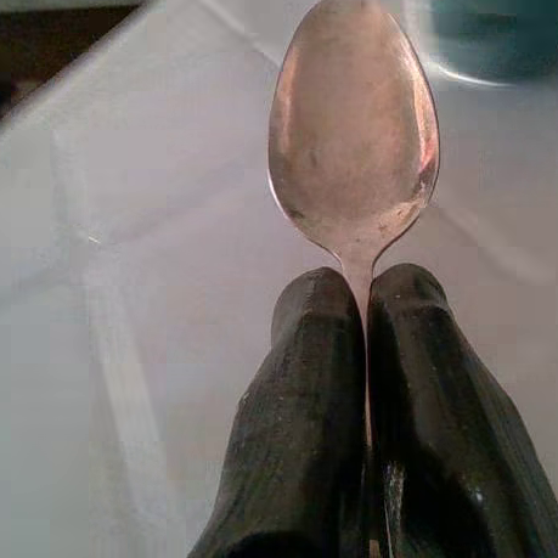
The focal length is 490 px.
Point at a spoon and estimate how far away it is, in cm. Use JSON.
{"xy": [353, 127], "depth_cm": 11.8}
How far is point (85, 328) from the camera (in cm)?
13.3
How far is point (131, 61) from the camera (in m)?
0.265
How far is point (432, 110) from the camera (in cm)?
11.8
